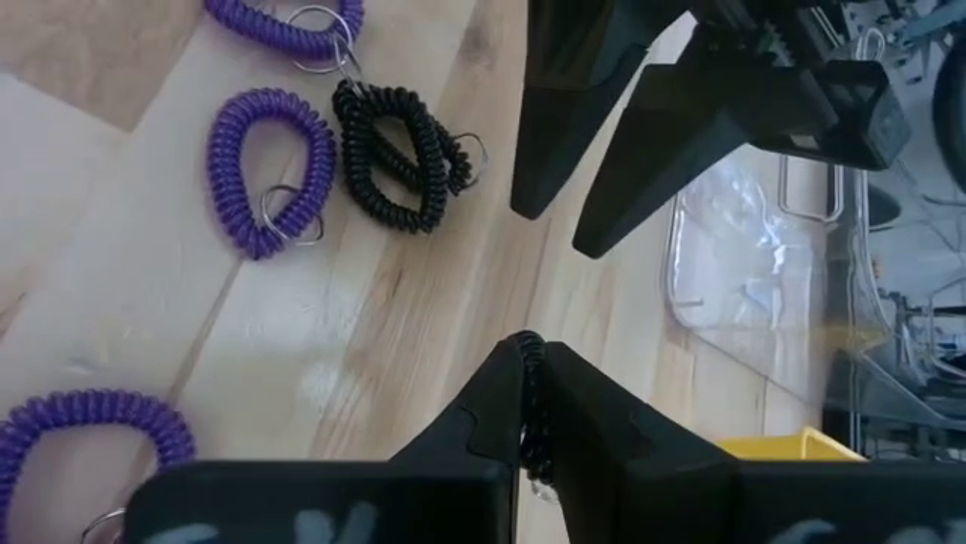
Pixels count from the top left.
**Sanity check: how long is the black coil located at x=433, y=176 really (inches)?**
2.4 inches

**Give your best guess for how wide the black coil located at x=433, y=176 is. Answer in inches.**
1.7 inches

